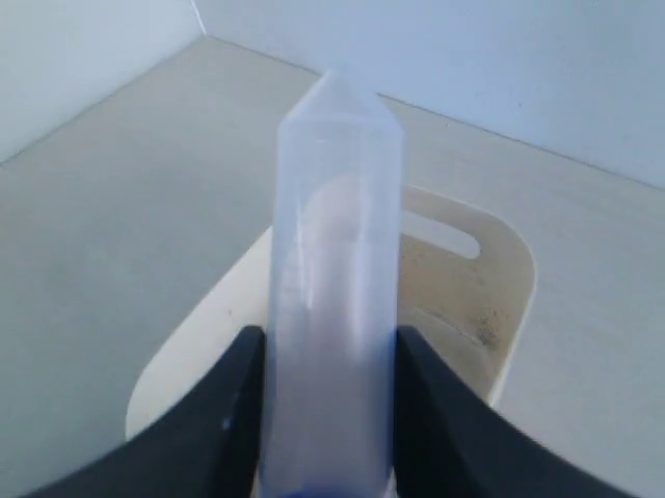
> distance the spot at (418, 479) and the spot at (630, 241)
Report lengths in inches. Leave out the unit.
18.5
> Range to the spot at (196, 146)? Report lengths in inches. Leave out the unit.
25.5
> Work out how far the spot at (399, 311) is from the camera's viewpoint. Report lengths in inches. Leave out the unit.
17.6
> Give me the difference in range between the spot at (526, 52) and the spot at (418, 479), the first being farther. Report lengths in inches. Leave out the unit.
17.6
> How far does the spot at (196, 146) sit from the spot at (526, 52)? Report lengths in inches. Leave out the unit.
15.5
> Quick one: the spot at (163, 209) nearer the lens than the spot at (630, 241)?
No
